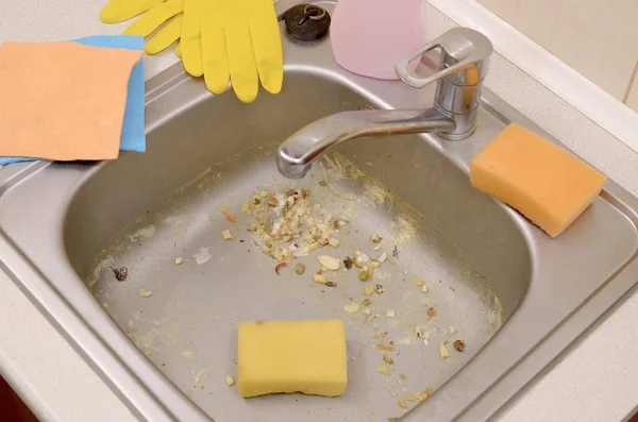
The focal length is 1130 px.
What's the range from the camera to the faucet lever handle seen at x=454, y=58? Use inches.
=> approximately 36 in
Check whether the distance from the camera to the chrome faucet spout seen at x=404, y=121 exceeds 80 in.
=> no
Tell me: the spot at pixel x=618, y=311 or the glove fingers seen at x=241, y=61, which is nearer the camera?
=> the spot at pixel x=618, y=311
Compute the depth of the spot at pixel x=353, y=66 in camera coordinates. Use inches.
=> approximately 42 in
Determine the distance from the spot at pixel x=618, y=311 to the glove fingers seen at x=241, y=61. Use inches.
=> approximately 16 in
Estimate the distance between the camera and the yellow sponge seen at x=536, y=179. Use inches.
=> approximately 37 in
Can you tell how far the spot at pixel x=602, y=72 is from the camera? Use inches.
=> approximately 40 in
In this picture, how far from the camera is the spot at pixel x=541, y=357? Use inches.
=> approximately 35 in
